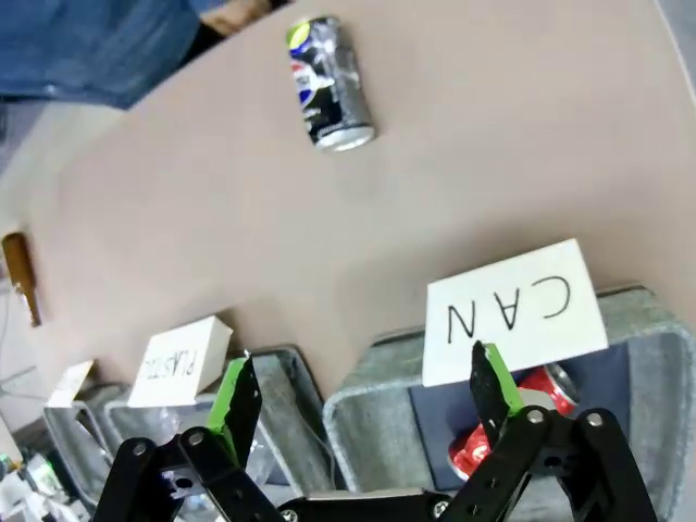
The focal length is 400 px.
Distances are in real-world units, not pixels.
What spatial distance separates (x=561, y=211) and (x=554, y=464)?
0.24m

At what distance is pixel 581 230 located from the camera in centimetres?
27.3

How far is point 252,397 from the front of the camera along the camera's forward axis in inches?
5.36

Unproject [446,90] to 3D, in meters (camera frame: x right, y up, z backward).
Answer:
(0.088, 0.152, -0.299)

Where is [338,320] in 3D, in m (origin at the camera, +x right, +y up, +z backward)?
(-0.002, -0.045, -0.377)

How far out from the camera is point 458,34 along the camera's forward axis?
0.28 meters

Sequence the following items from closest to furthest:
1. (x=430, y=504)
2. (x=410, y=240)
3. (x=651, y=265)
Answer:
(x=430, y=504)
(x=651, y=265)
(x=410, y=240)

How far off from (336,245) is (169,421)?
32.1cm

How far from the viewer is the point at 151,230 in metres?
0.49

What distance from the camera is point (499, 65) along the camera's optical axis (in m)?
0.27

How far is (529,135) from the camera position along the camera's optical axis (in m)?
0.28

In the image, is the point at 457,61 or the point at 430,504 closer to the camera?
the point at 430,504

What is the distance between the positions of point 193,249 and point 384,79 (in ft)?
0.95

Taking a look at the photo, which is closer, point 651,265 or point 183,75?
point 651,265

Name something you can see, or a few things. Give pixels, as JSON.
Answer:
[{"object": "red can", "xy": [546, 383]}, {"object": "CAN sign", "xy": [511, 310]}]

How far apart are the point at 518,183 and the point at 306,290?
0.22 metres

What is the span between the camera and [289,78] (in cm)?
34.7

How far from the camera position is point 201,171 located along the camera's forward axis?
42.9 centimetres
